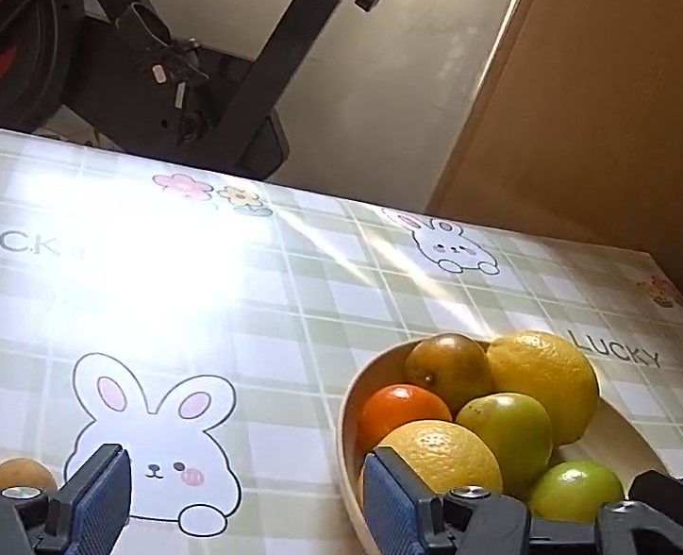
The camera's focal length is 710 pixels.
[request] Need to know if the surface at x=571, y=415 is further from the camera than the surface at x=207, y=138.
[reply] No.
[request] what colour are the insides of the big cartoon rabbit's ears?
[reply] They're pink.
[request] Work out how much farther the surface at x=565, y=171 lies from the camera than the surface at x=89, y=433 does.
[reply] Around 41.6 cm.
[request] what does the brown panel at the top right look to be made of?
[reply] Wood or a wood-look board
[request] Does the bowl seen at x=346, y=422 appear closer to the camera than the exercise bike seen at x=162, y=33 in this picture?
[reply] Yes.
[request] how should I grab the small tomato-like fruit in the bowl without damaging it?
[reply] Close the jaws slowly around its sides with light force, since it could bruise or split if squeezed.
